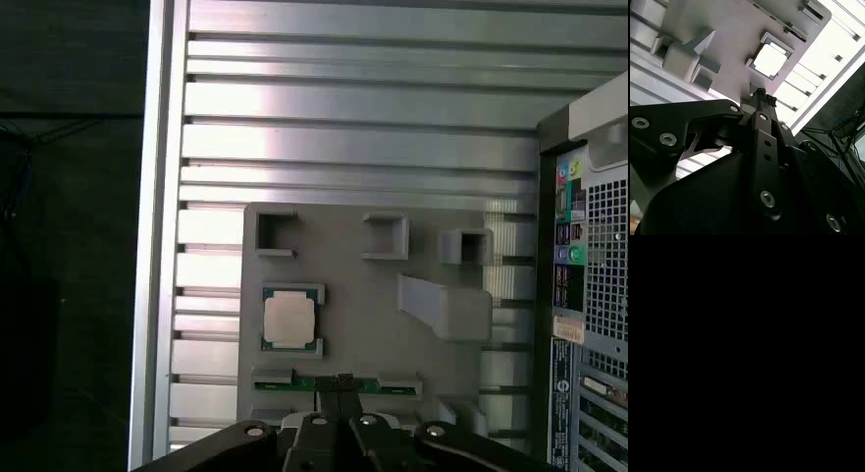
**Next: the grey plate at (363, 296) or pixel (24, 84), which is closer to the camera?**
The grey plate at (363, 296).

**What's the distance to pixel (95, 437) from the camera position?**
1188 millimetres.

**Could you estimate how far the thin green strip at (367, 386) is from the camera?**
335 millimetres.

**How far apart are the cpu at (290, 319) and the grey plate at (363, 296) in real space, point to point?**
68 millimetres.

**More than 800 millimetres between the camera and the cpu at (290, 319)? Write 1 for yes and 0 for no.**
0

